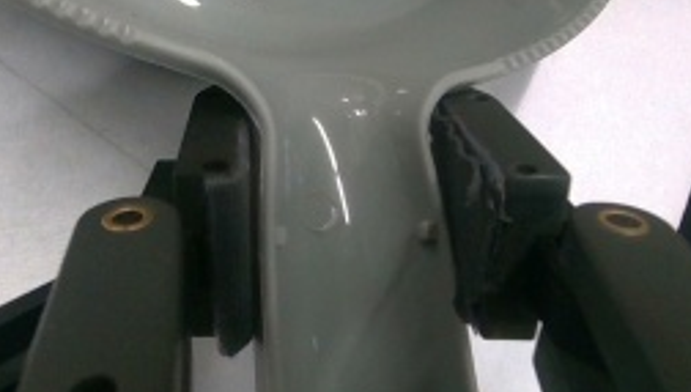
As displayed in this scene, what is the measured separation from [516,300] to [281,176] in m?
0.038

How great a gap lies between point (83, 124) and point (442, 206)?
66mm

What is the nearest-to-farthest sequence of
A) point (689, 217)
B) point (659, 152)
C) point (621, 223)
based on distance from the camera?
1. point (621, 223)
2. point (659, 152)
3. point (689, 217)

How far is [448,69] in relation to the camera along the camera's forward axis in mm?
104

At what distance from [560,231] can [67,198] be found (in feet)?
0.265

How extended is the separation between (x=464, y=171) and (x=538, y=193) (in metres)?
0.013

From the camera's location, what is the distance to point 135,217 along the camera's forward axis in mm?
76

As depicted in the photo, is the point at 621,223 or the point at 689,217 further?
the point at 689,217

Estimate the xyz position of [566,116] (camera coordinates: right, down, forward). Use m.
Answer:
(0.056, -0.020, 0.155)

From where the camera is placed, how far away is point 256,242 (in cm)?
8.6

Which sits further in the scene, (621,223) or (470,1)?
(470,1)

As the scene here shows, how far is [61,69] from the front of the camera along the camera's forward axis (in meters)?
0.106

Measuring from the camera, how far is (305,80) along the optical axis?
98 mm

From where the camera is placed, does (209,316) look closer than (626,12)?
Yes

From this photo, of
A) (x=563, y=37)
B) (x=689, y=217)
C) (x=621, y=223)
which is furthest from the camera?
(x=689, y=217)

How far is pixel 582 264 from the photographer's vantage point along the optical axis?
7.4 cm

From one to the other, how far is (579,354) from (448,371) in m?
0.017

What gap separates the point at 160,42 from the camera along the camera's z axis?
8.4 centimetres

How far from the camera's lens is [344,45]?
4.55 inches

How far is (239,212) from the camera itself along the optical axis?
78 mm

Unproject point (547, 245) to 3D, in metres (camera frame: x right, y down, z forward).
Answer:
(0.027, 0.007, 0.082)

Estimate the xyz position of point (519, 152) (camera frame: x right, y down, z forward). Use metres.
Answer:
(0.024, -0.006, 0.084)

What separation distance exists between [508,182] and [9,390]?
2.50 inches
